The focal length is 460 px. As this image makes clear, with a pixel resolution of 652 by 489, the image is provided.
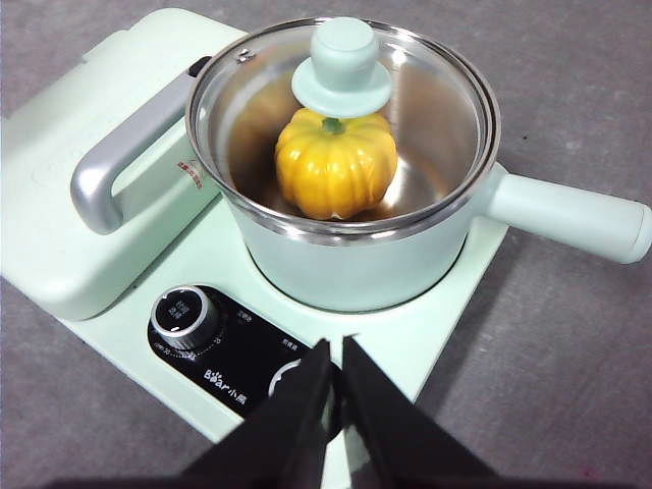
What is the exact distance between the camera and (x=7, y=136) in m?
0.33

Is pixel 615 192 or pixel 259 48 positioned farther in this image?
pixel 615 192

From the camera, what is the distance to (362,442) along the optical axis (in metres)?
0.09

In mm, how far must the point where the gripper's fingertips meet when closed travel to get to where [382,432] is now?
47

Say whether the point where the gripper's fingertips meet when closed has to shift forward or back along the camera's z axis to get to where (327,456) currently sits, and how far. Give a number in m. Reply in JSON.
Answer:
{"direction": "forward", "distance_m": 0.109}

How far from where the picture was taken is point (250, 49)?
0.26m

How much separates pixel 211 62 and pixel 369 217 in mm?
132

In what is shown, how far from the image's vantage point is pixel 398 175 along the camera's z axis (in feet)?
1.02

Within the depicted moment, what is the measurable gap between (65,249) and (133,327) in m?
0.06

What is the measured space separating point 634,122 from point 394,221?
0.34 metres

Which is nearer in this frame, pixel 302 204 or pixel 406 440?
pixel 406 440

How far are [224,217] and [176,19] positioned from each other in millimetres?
196

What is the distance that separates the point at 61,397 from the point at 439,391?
25.5 cm

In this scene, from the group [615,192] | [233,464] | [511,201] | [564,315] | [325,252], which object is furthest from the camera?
[615,192]

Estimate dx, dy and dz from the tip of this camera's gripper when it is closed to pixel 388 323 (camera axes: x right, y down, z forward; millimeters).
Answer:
(31, 18, 148)

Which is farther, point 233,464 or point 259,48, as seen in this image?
point 259,48

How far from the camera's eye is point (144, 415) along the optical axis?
0.999ft

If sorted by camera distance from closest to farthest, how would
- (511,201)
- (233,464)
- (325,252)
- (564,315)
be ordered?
(233,464) → (325,252) → (511,201) → (564,315)

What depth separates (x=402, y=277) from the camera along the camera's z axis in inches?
9.81

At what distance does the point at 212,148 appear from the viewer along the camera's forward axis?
23.9 centimetres

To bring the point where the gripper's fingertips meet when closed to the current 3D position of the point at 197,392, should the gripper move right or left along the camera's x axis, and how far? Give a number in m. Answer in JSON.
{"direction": "left", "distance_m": 0.077}

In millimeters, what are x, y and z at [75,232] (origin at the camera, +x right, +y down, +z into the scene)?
(-155, -6, 277)

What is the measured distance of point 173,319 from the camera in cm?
25.7

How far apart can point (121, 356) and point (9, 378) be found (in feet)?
0.39

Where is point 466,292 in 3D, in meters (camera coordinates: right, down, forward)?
(0.080, 0.030, 0.279)

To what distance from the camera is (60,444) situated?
29.7cm

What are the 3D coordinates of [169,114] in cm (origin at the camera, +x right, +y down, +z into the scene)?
(-9.8, -7.7, 27.6)
